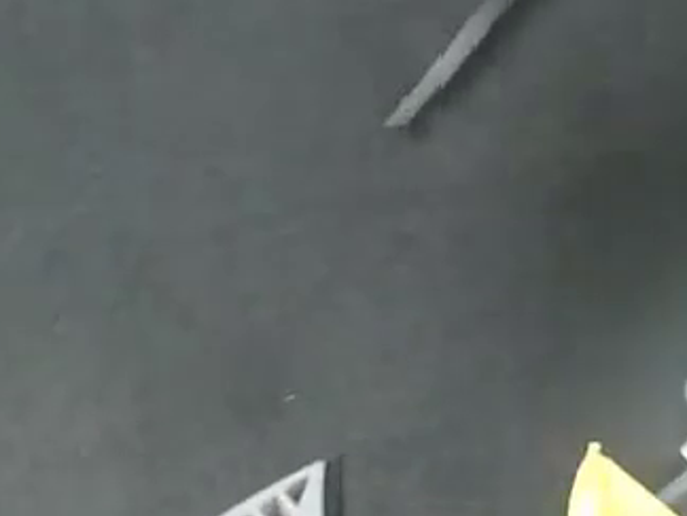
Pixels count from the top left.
<question>Work out how far point (x=471, y=425) is from point (x=382, y=330). Use inches.</question>
<answer>1.0 inches</answer>
<question>Tell me the distance from the viewpoint to point (x=382, y=330). Use inches.</question>
<answer>7.5 inches</answer>
<question>Point (x=145, y=28) is how far from the camera, in inches?</question>
<answer>7.5 inches</answer>
<question>distance camera point (x=649, y=434)
Use inches.</question>
<answer>7.3 inches</answer>
<question>How far are point (x=624, y=45) and point (x=145, y=28) from each other, in inches?</question>
<answer>3.6 inches</answer>
<question>What's the distance from my viewpoint to point (x=624, y=45), in inches?</question>
<answer>7.2 inches</answer>
